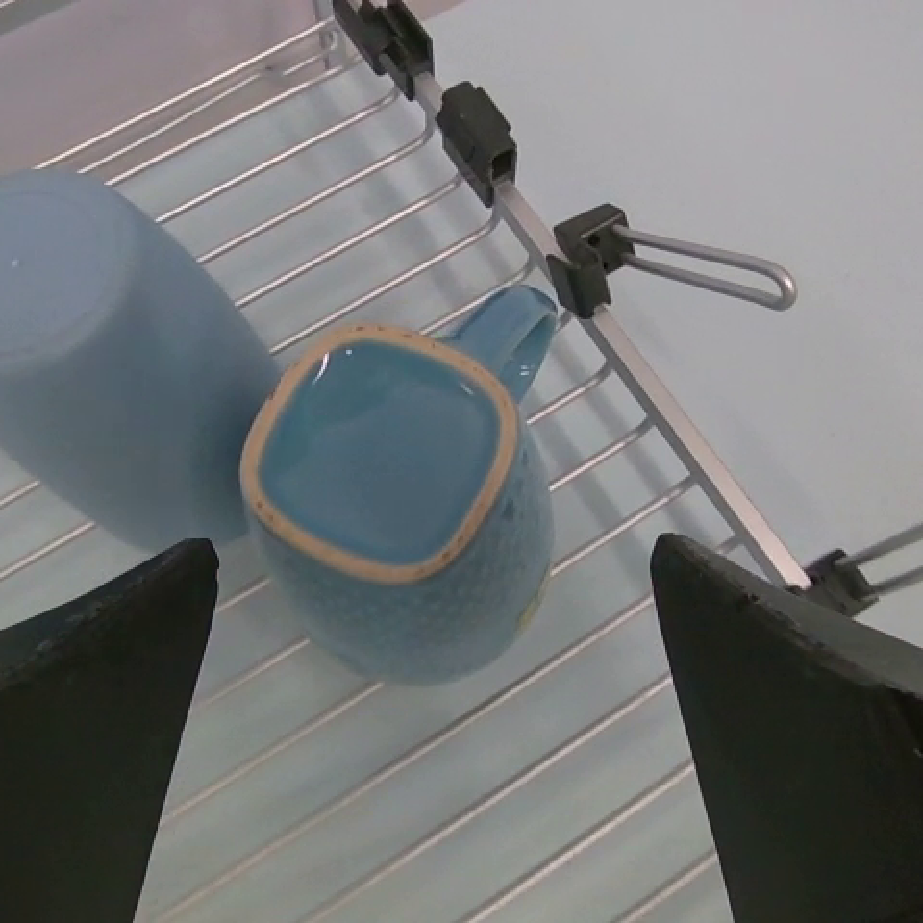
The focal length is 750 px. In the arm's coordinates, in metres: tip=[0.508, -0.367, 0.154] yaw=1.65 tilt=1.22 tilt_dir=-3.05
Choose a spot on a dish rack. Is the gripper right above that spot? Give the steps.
Dish rack: at (525, 789)
Going straight down, the gripper lands at: (431, 556)
Gap right in the picture ≈ 0.028 m
Gap up in the picture ≈ -0.053 m
Picture right, in the arm's axes = (cos(yaw), sin(yaw)) = (cos(1.65), sin(1.65)) = (-0.079, 0.997)
Picture up, in the arm's axes = (-sin(yaw), cos(yaw)) = (-0.997, -0.079)
Move = gap right × picture right + gap up × picture up = 0.028 × (-0.079, 0.997) + (-0.053) × (-0.997, -0.079) = (0.051, 0.032) m
New position = tip + move = (0.508, -0.367) + (0.051, 0.032) = (0.559, -0.335) m
Length of the move = √(0.051² + 0.032²) = 0.060 m
Lined up (within 0.02 m)? 0.060 ≥ 0.02, so no
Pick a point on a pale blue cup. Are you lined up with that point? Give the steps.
Pale blue cup: at (399, 491)
Going straight down, the gripper lands at: (431, 556)
Gap right in the picture ≈ -0.006 m
Gap up in the picture ≈ 0.011 m
Picture right, in the arm's axes = (cos(yaw), sin(yaw)) = (cos(1.65), sin(1.65)) = (-0.079, 0.997)
Picture up, in the arm's axes = (-sin(yaw), cos(yaw)) = (-0.997, -0.079)
Move = gap right × picture right + gap up × picture up = -0.006 × (-0.079, 0.997) + 0.011 × (-0.997, -0.079) = (-0.010, -0.007) m
New position = tip + move = (0.508, -0.367) + (-0.010, -0.007) = (0.498, -0.374) m
Length of the move = √((-0.010)² + (-0.007)²) = 0.012 m
Lined up (within 0.02 m)? 0.012 < 0.02, so yes
